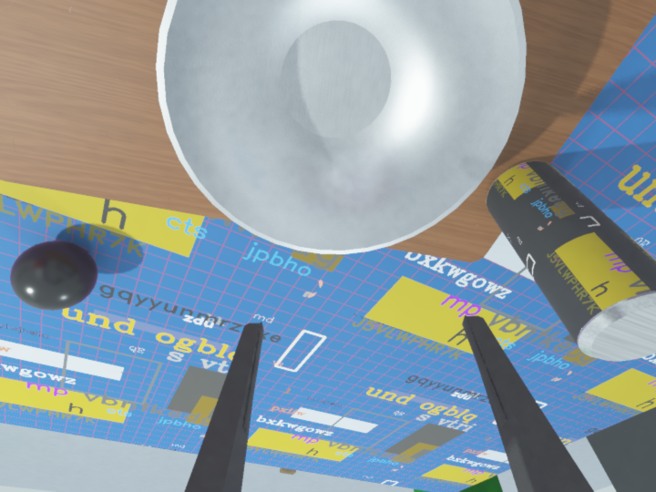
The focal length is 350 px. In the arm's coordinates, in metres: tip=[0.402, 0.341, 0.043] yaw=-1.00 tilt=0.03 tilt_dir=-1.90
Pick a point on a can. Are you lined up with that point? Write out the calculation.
Can: pixel (579, 261)
Where the gripper would land: (341, 155)
Gap right in the image: about 0.118 m
Gap up in the image: about -0.020 m
Image right, in the arm's axes = (cos(yaw), sin(yaw)) = (cos(-1.00), sin(-1.00)) = (0.540, -0.841)
Image up, in the arm's axes = (-sin(yaw), cos(yaw)) = (0.841, 0.540)
Move = gap right * image right + gap up * image up = 0.118 * (0.540, -0.841) + (-0.020) * (0.841, 0.540) = (0.047, -0.110) m
New position = tip + move = (0.402, 0.341) + (0.047, -0.110) = (0.449, 0.231) m
Distance to move = sqrt(0.047^2 + (-0.110)^2) = 0.120 m
Lined up (within 0.02 m)? 0.120 >= 0.02, so no
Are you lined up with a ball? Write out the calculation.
Ball: pixel (54, 275)
Where the gripper would land: (341, 155)
Gap right in the image: about -0.214 m
Gap up in the image: about -0.066 m
Image right, in the arm's axes = (cos(yaw), sin(yaw)) = (cos(-1.00), sin(-1.00)) = (0.540, -0.841)
Image up, in the arm's axes = (-sin(yaw), cos(yaw)) = (0.841, 0.540)
Move = gap right * image right + gap up * image up = -0.214 * (0.540, -0.841) + (-0.066) * (0.841, 0.540) = (-0.171, 0.144) m
New position = tip + move = (0.402, 0.341) + (-0.171, 0.144) = (0.231, 0.485) m
Distance to move = sqrt((-0.171)^2 + 0.144^2) = 0.224 m
Lined up (within 0.02 m)? 0.224 >= 0.02, so no
